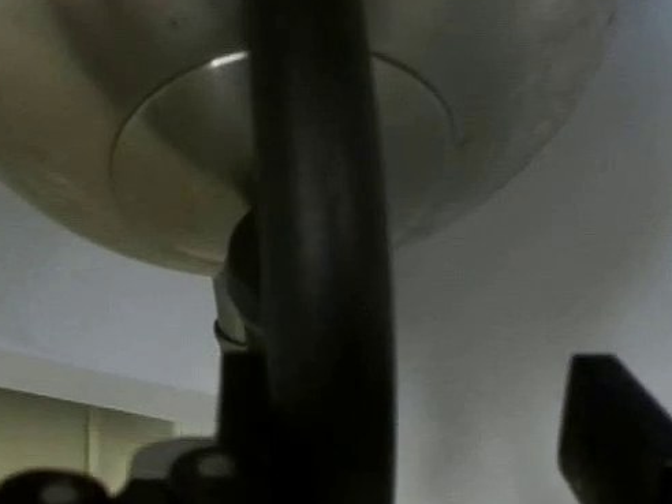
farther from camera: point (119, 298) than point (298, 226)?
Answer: yes
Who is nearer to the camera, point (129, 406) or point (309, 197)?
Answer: point (309, 197)
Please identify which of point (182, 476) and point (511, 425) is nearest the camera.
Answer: point (182, 476)
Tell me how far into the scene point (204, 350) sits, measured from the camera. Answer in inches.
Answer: 16.7
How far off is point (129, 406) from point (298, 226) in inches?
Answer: 11.7
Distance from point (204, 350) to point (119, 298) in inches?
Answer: 1.7
